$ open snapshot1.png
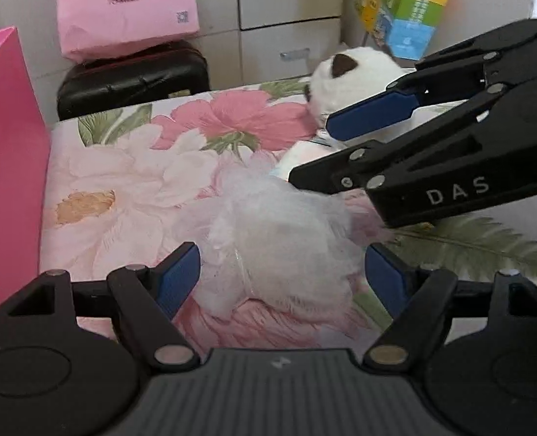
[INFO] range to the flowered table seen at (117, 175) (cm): 25.0
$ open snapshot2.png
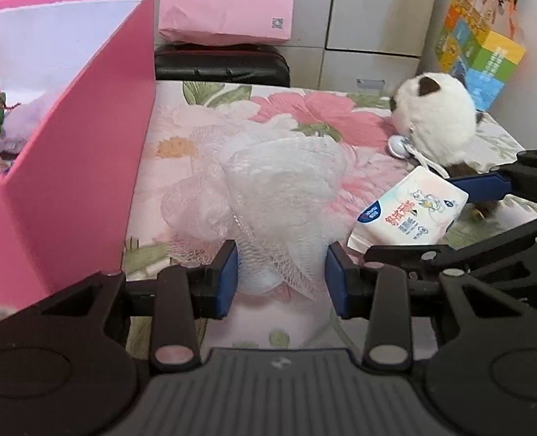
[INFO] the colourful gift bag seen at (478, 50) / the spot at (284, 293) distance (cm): 71.8
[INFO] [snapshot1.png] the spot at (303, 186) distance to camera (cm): 16.3
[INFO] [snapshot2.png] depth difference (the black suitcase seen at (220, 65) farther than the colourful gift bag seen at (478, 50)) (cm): 14.7
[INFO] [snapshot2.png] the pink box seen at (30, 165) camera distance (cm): 7.9
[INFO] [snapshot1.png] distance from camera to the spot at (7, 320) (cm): 6.2
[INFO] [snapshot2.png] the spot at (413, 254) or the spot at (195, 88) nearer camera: spot at (413, 254)
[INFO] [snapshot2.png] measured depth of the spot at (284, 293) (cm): 19.0
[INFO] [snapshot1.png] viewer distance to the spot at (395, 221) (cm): 12.3
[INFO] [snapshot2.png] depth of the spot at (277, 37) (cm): 76.4
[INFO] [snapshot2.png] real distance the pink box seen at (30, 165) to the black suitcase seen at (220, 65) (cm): 76.2
